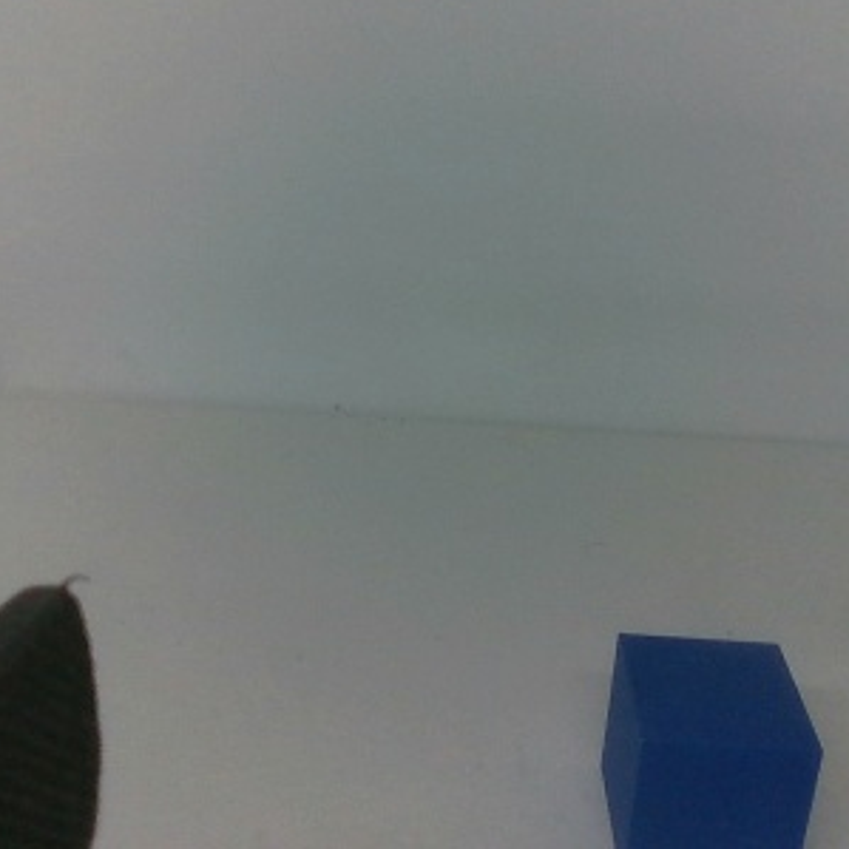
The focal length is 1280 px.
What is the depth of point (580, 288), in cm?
62.7
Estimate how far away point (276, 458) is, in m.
0.60
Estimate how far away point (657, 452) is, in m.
0.64
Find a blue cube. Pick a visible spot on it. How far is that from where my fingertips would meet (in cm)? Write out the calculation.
Where the fingertips would meet: at (484, 673), depth ≈ 11.9 cm
Blue cube: at (711, 759), depth ≈ 35.0 cm
Ahead = object depth − fingertip depth = 35.0 − 11.9 = 23.1 cm
Right of the fingertips ≈ 6.9 cm
Down from the fingertips ≈ 8.3 cm
Distance = √(ahead² + right² + down²) = √(23.1² + 6.9² + 8.3²) = 25.5 cm
